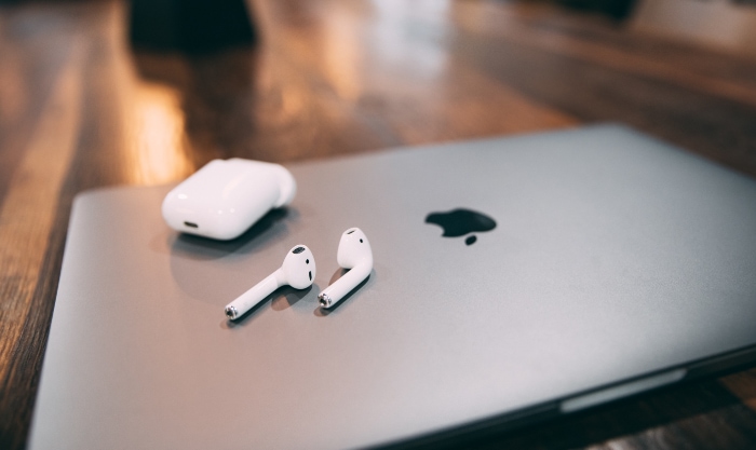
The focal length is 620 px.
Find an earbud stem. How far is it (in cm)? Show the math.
Pixel: (255, 295)
Edges: (227, 315), (283, 273)
Size in pixels = sqrt((283 - 227)^2 + (315 - 273)^2) = 70 px
True size: about 2.4 cm
Depth = focal length * true size / size in pixels = 620 * 2.4 / 70 = 21.3 cm
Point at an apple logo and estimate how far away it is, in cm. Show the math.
Pixel: (461, 223)
Edges: (426, 220), (495, 226)
Size in pixels = sqrt((495 - 426)^2 + (226 - 220)^2) = 69 px
True size: about 3.0 cm
Depth = focal length * true size / size in pixels = 620 * 3.0 / 69 = 27.0 cm
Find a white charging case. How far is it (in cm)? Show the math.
Pixel: (227, 198)
Edges: (163, 216), (293, 178)
Size in pixels = sqrt((293 - 163)^2 + (216 - 178)^2) = 135 px
True size: about 5.6 cm
Depth = focal length * true size / size in pixels = 620 * 5.6 / 135 = 25.7 cm
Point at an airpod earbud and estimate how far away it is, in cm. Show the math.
Pixel: (282, 276)
Edges: (226, 314), (313, 257)
Size in pixels = sqrt((313 - 226)^2 + (314 - 257)^2) = 104 px
True size: about 3.7 cm
Depth = focal length * true size / size in pixels = 620 * 3.7 / 104 = 22.1 cm
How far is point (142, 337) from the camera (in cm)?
20.7
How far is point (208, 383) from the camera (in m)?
0.190
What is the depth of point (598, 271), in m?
0.235
